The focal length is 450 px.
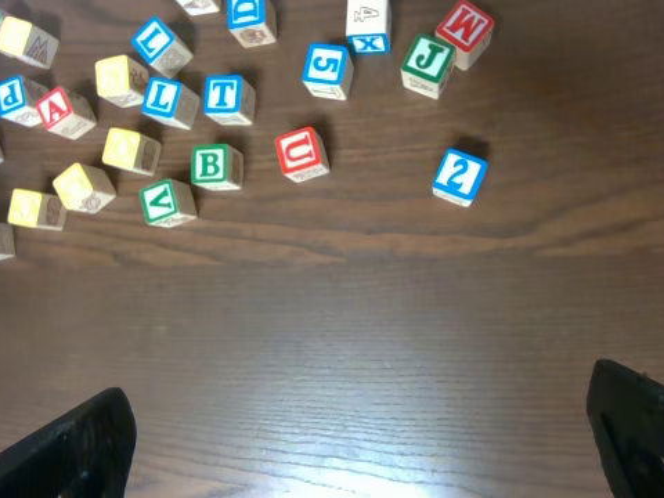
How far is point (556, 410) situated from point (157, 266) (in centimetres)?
33.3

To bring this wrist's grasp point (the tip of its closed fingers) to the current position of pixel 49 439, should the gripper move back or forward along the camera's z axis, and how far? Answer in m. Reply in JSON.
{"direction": "back", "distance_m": 0.021}

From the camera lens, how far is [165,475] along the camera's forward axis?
1.236ft

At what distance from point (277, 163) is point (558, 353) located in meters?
0.256

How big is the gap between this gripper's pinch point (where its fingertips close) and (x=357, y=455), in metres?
0.276

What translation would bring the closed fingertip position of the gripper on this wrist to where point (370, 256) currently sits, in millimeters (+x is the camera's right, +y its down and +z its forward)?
(27, -29, 252)

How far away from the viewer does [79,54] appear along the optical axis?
0.417 meters

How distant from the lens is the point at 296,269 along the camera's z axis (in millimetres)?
360

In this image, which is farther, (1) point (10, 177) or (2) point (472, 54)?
(1) point (10, 177)

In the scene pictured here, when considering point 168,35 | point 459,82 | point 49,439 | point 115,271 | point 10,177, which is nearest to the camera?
point 49,439

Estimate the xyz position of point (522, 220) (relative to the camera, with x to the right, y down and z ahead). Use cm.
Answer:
(13.9, -2.1, 32.4)

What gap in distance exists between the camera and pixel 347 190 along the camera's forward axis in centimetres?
35.4

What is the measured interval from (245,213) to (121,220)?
0.117 meters

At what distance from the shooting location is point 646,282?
11.93 inches

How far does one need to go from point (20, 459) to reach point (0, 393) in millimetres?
447

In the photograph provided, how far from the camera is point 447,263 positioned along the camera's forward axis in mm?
334

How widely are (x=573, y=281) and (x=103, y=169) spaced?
399 millimetres

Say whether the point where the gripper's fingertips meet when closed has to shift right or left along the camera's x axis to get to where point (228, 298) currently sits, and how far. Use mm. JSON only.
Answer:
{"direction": "left", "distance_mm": 87}

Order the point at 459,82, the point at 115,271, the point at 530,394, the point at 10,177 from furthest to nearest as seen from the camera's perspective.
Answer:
the point at 10,177
the point at 115,271
the point at 459,82
the point at 530,394

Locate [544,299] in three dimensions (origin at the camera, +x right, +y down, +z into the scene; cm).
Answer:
(15.3, 3.6, 31.7)

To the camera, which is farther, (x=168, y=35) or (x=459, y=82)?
(x=168, y=35)

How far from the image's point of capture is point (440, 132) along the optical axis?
340mm

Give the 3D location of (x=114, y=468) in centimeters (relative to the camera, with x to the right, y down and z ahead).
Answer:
(-4.3, 4.4, 9.0)

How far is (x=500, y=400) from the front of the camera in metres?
0.320

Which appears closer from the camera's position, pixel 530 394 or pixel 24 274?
pixel 530 394

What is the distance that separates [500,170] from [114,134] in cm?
30.7

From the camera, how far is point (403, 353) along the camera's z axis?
1.109ft
